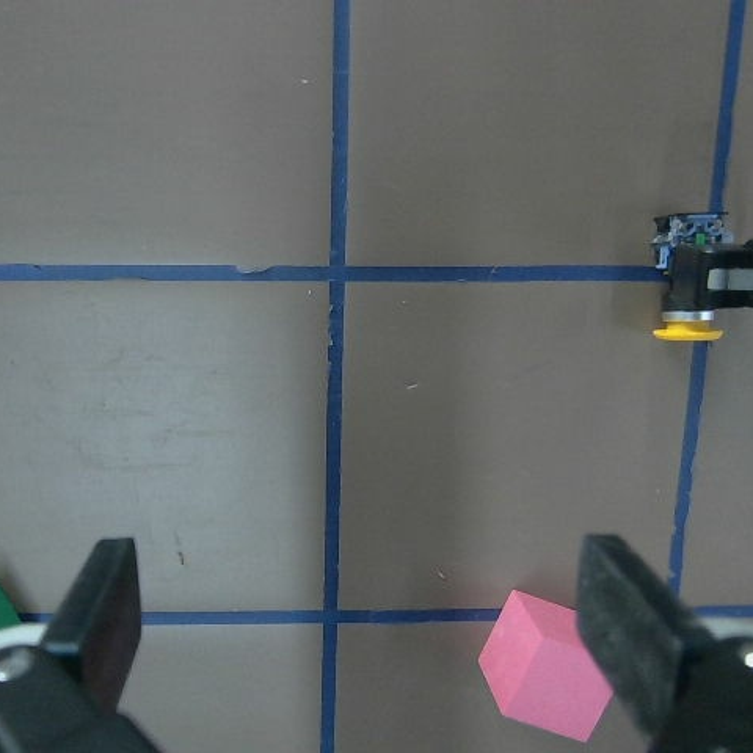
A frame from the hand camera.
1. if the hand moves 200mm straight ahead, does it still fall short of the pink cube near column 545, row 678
yes
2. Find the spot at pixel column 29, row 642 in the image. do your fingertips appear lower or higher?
higher
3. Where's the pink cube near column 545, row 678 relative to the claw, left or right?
right
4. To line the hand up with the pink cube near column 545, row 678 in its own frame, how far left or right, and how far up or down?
right by 130mm, down by 204mm
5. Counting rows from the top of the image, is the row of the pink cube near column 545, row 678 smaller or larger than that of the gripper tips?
larger
